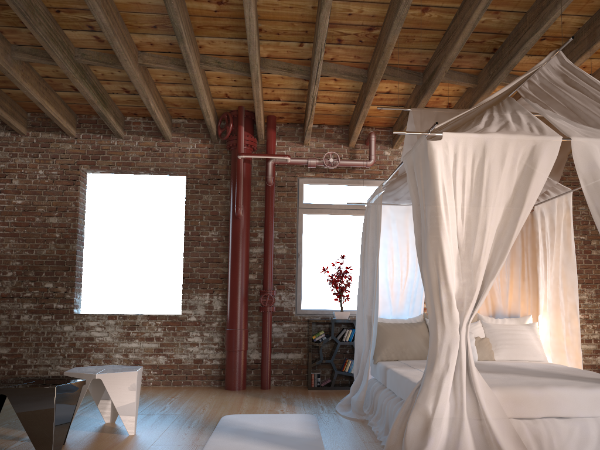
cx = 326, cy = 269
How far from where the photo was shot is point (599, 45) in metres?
4.38

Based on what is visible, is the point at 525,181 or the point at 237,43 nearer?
the point at 525,181

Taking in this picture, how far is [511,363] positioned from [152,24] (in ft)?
14.6

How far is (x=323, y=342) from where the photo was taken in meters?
6.27

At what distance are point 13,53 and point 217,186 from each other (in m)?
2.52

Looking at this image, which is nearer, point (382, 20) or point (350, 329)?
point (382, 20)

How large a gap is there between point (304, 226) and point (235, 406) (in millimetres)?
2567

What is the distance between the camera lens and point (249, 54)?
4.55 metres

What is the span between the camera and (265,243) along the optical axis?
6351mm

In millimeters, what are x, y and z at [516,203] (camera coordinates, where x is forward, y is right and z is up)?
(3255, 1199, 420)

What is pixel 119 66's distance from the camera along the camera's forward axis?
509 cm

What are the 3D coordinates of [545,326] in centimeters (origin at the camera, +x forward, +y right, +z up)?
(534, 228, -58)

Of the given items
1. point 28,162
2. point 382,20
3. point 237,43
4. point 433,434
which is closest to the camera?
point 433,434

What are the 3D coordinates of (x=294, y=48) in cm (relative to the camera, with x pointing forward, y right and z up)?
(495, -31, 212)

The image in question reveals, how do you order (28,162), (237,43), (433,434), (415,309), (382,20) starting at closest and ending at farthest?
(433,434) < (382,20) < (237,43) < (415,309) < (28,162)

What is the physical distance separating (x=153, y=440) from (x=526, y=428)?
8.59 feet

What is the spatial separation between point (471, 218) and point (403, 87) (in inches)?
118

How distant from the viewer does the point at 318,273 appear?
6.71 meters

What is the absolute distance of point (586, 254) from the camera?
696 centimetres

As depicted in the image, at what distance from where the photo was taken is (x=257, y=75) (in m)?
4.91

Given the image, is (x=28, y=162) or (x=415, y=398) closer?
(x=415, y=398)

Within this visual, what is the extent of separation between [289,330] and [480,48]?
150 inches

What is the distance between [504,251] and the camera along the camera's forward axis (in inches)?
126
